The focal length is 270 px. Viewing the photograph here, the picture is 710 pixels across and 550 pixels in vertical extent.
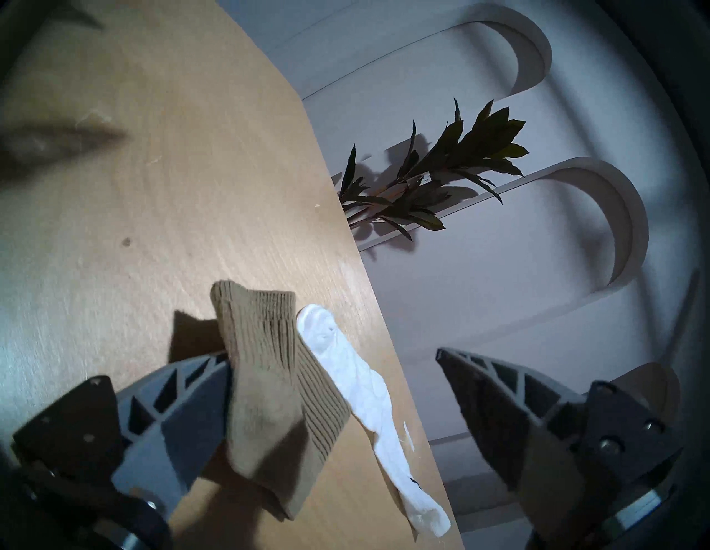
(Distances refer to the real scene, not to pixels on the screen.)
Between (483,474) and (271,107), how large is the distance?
233.4 centimetres

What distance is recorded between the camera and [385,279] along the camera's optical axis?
6.133 feet

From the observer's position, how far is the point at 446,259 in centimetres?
175.0

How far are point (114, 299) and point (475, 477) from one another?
2.334 m

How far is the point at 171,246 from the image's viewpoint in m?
0.132

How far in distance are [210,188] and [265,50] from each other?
2.473 metres

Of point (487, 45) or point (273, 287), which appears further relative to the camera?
point (487, 45)

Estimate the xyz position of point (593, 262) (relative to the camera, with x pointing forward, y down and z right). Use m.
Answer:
(1.479, -0.073, 1.516)

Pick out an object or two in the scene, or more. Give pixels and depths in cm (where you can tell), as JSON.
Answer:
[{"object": "olive sock", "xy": [266, 364]}, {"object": "white sock", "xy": [368, 392], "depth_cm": 28.1}]

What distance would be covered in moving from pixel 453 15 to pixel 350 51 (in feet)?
2.596

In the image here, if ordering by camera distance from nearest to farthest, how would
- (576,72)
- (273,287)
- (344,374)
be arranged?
(273,287) → (344,374) → (576,72)

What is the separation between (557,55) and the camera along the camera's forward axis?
4.306 feet

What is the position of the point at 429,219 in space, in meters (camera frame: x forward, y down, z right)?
(1.525, -0.315, 0.449)

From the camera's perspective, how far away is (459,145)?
128.6 cm

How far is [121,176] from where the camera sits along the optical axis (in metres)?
0.114

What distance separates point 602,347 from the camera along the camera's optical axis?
130.3cm

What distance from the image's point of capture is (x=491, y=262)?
5.472ft

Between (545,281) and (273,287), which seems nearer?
(273,287)
